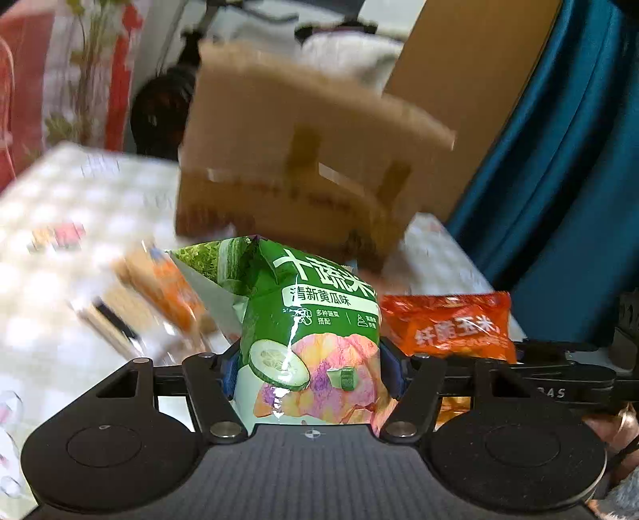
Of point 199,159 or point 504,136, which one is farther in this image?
point 504,136

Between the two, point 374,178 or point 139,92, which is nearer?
point 374,178

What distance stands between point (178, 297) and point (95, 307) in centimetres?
8.2

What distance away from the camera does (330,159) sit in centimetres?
29.1

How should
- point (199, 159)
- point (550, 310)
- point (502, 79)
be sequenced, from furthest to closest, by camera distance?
point (502, 79)
point (550, 310)
point (199, 159)

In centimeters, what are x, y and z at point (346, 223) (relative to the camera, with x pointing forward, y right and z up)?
(35.6, 3.4, 5.5)

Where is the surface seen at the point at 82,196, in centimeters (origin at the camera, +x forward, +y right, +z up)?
(32.4, -34.3, 10.5)

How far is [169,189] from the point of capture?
41.0 cm

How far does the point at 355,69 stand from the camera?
0.731 metres

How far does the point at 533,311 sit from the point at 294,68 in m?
0.630

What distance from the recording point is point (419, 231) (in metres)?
0.626

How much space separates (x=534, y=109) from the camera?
0.536 m

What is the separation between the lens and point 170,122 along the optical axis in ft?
3.626

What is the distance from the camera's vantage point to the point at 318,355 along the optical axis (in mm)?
97

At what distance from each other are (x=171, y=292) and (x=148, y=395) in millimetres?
199

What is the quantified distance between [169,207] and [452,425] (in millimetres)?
422

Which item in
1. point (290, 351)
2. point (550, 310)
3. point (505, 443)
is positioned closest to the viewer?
point (505, 443)

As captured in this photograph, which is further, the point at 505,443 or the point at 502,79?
the point at 502,79

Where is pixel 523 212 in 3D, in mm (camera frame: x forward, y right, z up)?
(598, 503, 140)

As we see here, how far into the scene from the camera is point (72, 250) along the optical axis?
0.845 feet

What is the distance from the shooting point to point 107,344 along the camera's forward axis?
0.700 ft

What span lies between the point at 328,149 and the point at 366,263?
0.175m

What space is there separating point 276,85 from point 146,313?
0.235m
